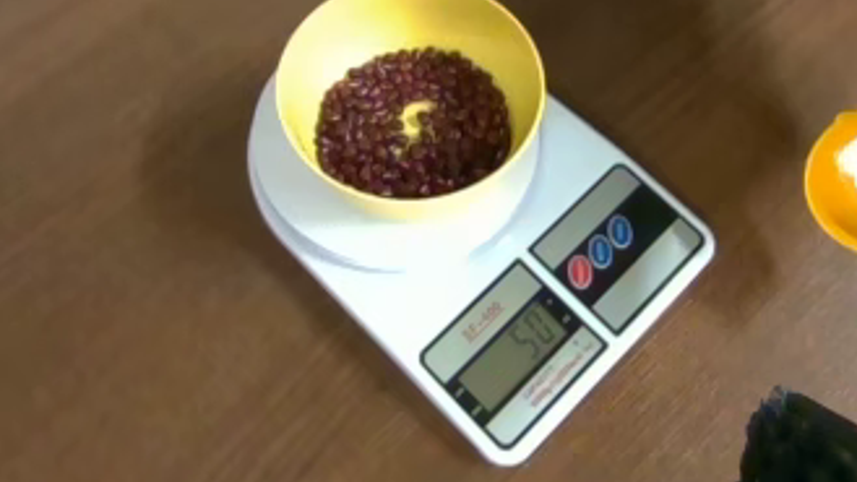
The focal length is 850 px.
How far left or right of the fingertips is the bowl at (407, 11) (millimetres)? -> 20mm right
What's the forward offset of the white digital scale at (506, 298) from the fingertips along the tool axis (millimetres)? -> approx. 246mm
Estimate how far the white digital scale at (506, 298) sits to the left or right of the gripper tips. [millimetres] -> 64mm right
Can you tell how far the bowl at (407, 11) is from the camera (millimetres)? -> approx. 417mm
